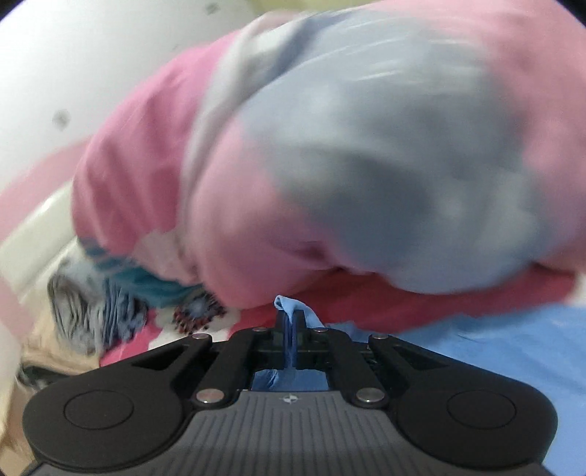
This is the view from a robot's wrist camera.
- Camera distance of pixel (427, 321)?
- 21.1cm
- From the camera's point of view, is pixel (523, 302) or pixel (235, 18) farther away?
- pixel (235, 18)
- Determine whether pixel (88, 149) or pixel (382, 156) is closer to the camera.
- pixel (382, 156)
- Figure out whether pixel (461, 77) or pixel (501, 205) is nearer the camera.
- pixel (461, 77)
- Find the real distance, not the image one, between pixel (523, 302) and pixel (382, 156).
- 18.2cm
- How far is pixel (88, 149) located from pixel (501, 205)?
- 37.2cm
